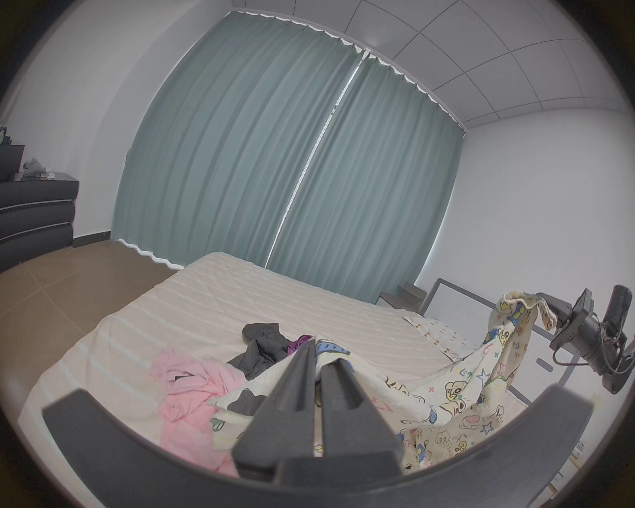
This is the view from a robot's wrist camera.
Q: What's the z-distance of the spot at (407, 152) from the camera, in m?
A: about 1.456 metres
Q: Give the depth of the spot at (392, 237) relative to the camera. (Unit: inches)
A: about 64.6 inches
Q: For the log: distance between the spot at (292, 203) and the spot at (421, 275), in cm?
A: about 162.2 centimetres
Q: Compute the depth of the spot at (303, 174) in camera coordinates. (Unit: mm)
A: about 1328 millimetres
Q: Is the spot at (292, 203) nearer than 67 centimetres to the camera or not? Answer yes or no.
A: no
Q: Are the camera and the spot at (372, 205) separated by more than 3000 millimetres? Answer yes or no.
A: no
